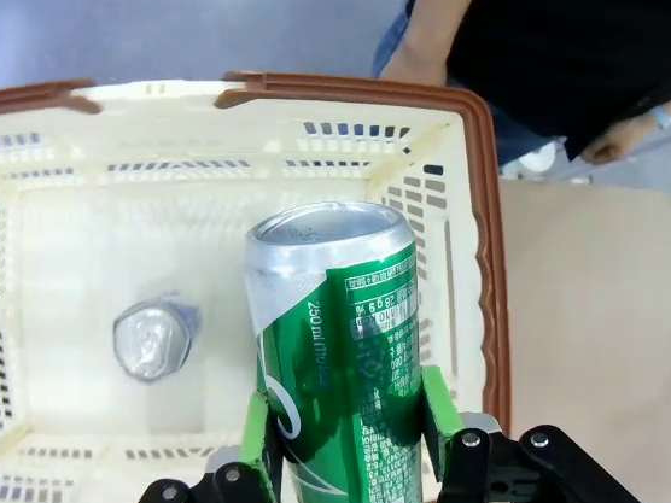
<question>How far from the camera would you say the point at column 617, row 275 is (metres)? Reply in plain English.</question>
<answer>0.554m, roughly.</answer>
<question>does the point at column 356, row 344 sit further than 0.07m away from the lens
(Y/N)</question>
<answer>Y</answer>
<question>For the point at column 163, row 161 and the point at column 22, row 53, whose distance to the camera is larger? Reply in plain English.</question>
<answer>The point at column 22, row 53, it's more distant.</answer>
